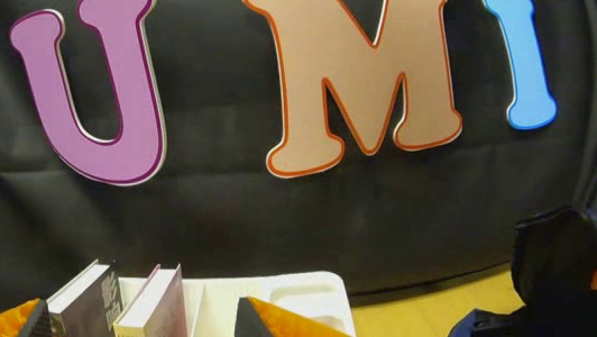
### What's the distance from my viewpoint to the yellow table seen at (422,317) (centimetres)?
~60.7 centimetres.

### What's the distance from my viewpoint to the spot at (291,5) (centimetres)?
~45.5 centimetres.

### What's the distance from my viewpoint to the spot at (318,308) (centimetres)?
~41.3 centimetres.

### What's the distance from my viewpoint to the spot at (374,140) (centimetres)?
~54.2 centimetres.

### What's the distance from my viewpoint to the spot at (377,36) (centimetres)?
~50.1 centimetres.

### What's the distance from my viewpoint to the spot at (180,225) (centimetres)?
~53.1 centimetres.

